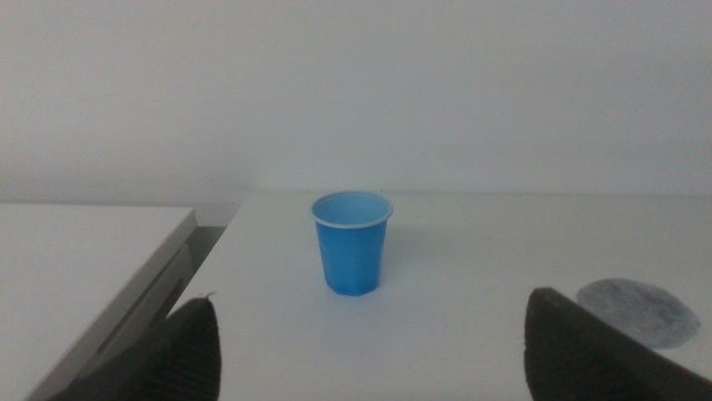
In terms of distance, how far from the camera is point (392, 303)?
43.4 cm

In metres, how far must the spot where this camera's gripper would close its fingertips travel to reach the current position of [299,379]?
0.263

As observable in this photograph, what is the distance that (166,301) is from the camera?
0.541 meters

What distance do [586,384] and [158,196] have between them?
0.680 meters

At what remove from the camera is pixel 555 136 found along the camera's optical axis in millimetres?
606

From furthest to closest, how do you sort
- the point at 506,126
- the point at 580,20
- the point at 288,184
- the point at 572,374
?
1. the point at 288,184
2. the point at 506,126
3. the point at 580,20
4. the point at 572,374

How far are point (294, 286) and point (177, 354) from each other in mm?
370

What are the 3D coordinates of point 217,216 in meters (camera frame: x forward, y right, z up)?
(0.698, -0.199, -0.019)

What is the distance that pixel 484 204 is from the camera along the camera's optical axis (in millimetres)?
605

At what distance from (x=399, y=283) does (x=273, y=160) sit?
27.4 centimetres

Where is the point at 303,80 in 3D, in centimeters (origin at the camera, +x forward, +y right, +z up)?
(59.9, -6.9, 14.5)

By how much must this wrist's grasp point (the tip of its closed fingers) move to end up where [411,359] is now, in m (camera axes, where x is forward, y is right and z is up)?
(0.254, 0.033, -0.087)

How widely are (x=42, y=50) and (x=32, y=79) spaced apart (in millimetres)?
43

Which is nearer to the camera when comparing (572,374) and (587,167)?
(572,374)

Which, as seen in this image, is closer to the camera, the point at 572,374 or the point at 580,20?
the point at 572,374

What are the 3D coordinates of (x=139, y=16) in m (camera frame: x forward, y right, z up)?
(0.579, -0.254, 0.214)

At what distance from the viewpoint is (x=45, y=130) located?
2.158 feet

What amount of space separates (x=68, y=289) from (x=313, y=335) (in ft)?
0.797

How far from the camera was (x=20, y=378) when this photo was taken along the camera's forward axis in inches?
14.29

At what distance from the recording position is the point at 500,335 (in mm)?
394

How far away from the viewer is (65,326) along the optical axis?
41.6 centimetres

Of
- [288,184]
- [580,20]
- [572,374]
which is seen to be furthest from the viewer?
[288,184]

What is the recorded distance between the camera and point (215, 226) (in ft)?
2.307

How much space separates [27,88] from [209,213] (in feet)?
0.883

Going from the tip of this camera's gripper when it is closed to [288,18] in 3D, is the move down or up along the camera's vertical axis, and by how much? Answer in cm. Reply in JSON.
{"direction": "up", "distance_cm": 23.6}

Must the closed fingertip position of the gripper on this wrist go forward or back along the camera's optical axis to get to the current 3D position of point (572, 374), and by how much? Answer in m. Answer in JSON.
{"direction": "back", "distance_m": 0.023}

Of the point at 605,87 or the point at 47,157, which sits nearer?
the point at 605,87
